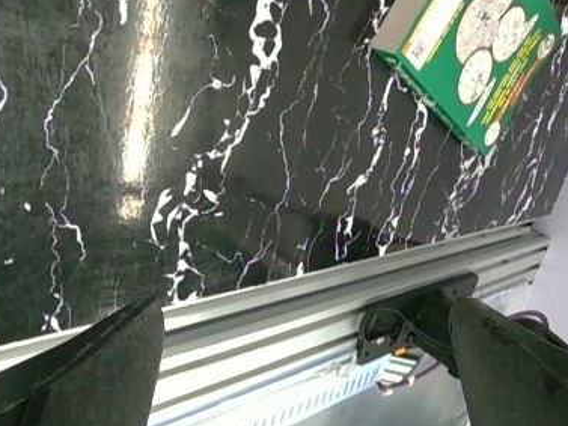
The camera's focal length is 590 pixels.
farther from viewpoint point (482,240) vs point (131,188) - point (482,240)
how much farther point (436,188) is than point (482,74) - 7.8 cm
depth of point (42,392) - 8.7 cm
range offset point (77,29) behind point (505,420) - 16.9 cm
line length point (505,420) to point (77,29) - 25.0 cm
